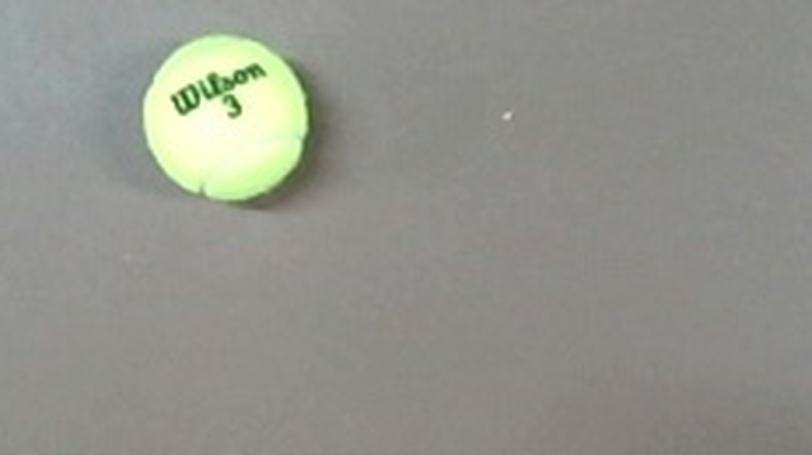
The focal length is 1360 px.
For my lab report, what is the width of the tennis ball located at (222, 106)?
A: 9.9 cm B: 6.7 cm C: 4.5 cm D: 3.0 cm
B
